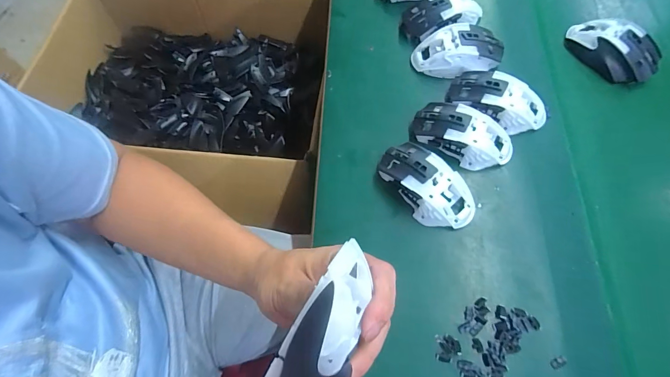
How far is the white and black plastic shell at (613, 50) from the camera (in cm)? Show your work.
Opposite edges: (572, 25), (646, 80)
Actual size ~ 12.2 cm
Apparent size = sqrt((646 - 572)**2 + (80 - 25)**2) = 92 px
Focal length ~ 350 px
Distance from the camera = focal length * actual size / apparent size = 350 * 12.2 / 92 = 46.4 cm
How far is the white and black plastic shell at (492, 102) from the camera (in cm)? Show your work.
Opposite edges: (457, 77), (545, 123)
Actual size ~ 12.2 cm
Apparent size = sqrt((545 - 457)**2 + (123 - 77)**2) = 99 px
Distance from the camera = focal length * actual size / apparent size = 350 * 12.2 / 99 = 43.1 cm
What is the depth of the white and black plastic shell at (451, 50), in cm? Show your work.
Opposite edges: (410, 64), (502, 43)
Actual size ~ 12.5 cm
Apparent size = sqrt((502 - 410)**2 + (64 - 43)**2) = 94 px
Distance from the camera = focal length * actual size / apparent size = 350 * 12.5 / 94 = 46.5 cm
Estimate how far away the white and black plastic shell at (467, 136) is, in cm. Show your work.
Opposite edges: (418, 111), (509, 160)
Actual size ~ 12.2 cm
Apparent size = sqrt((509 - 418)**2 + (160 - 111)**2) = 103 px
Distance from the camera = focal length * actual size / apparent size = 350 * 12.2 / 103 = 41.5 cm
